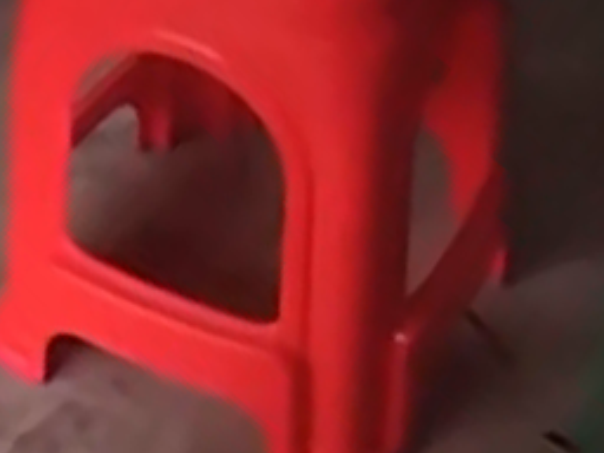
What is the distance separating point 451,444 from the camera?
1370 mm

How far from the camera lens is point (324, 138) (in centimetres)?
118.8

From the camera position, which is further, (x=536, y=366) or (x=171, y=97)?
(x=171, y=97)

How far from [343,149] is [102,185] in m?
0.52

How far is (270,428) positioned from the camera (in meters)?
1.31

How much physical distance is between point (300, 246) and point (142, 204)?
445 millimetres

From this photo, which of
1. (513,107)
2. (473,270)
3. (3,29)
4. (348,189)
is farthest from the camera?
(3,29)

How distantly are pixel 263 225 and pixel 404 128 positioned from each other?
0.35 m

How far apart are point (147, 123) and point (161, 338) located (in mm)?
384

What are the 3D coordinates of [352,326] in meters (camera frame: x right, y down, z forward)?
(0.040, 0.080, 1.282)

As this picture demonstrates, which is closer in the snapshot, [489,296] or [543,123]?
[489,296]

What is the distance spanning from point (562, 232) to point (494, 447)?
327 millimetres

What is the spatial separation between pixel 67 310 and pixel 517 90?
0.58 m

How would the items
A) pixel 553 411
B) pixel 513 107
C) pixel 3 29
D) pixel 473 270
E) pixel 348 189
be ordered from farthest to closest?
pixel 3 29, pixel 513 107, pixel 473 270, pixel 553 411, pixel 348 189

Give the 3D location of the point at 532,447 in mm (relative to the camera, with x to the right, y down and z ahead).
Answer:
(194, 185, 1357)

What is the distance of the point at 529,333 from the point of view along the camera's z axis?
4.633 feet

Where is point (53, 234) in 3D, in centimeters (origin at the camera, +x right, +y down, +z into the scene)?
(-20.3, 0.7, 132.3)

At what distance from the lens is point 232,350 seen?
1.28m

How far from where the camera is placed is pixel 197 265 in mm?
1624

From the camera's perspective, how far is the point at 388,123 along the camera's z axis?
1.25 m

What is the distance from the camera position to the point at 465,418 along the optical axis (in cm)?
139.9

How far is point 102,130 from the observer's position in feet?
5.43

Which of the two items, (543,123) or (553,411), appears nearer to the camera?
(553,411)
